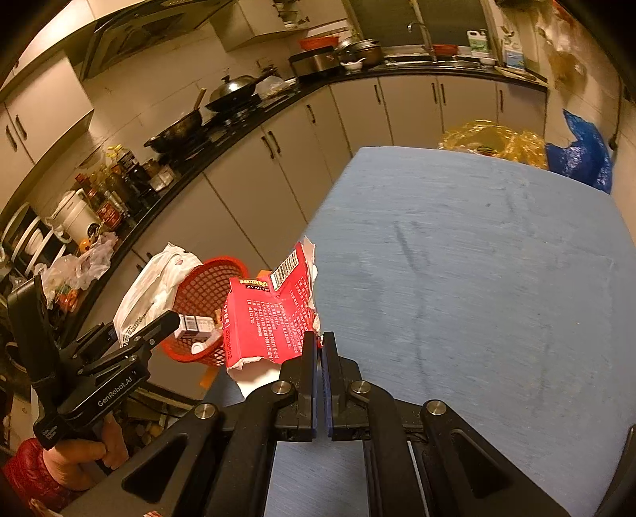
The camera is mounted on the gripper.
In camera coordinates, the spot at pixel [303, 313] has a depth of 150mm.
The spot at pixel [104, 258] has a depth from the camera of 551mm.
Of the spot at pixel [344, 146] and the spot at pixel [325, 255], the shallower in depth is the spot at pixel [325, 255].
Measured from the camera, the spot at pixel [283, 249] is 1349mm away.
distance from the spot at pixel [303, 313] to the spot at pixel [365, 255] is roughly 213mm
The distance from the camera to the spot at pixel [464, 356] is 214mm.
